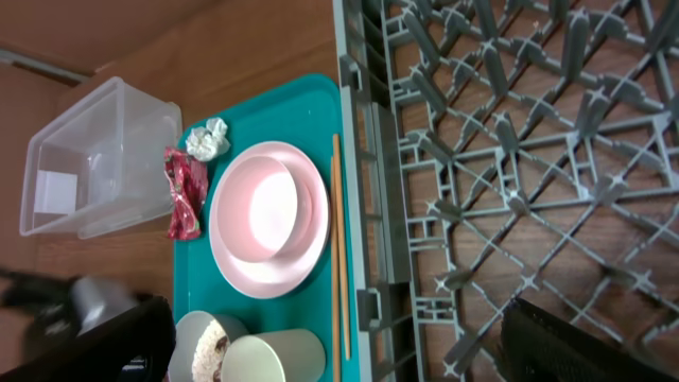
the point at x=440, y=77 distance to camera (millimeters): 334
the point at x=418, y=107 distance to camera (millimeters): 346
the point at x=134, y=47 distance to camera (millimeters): 696
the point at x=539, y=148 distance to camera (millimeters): 278
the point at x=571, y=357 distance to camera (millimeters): 68
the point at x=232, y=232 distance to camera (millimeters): 417
